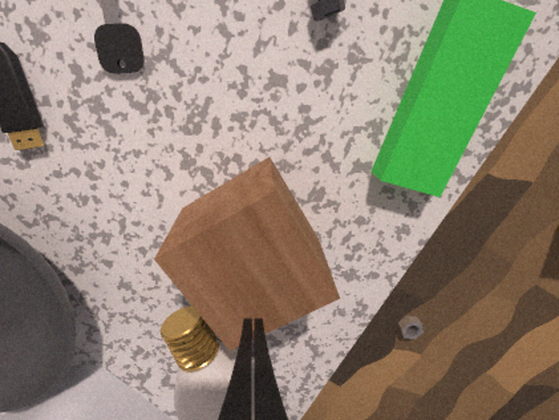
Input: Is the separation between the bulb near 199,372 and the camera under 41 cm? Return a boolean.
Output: True
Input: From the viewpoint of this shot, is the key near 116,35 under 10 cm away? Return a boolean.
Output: False
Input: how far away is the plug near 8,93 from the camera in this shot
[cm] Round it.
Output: 15
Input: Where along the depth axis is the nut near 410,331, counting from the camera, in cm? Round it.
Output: 23
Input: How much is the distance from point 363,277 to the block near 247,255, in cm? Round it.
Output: 10
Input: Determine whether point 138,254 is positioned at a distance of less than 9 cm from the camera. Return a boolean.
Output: False
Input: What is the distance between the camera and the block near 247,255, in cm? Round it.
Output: 14
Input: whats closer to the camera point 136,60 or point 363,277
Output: point 136,60
